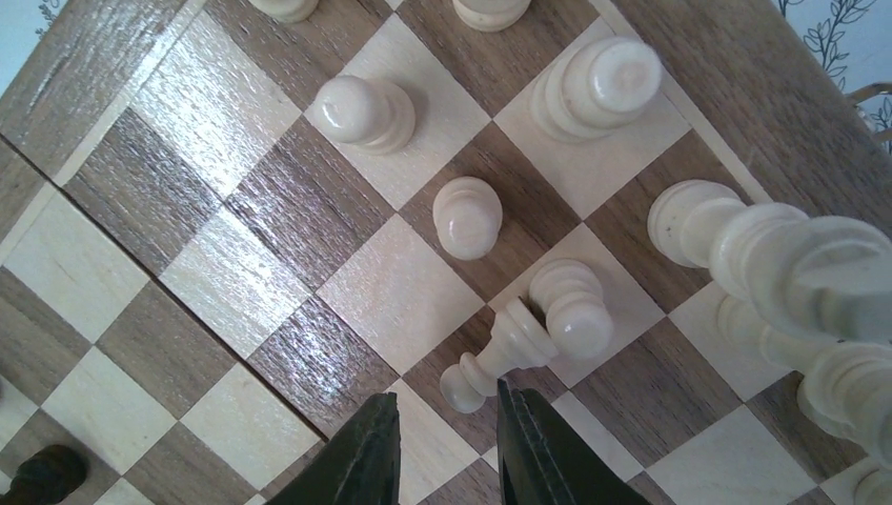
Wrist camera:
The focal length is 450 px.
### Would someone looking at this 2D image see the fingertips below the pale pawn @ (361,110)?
Yes.

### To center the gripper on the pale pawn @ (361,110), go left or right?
Pretty sure it's left.

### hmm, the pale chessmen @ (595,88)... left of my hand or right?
Right, I think.

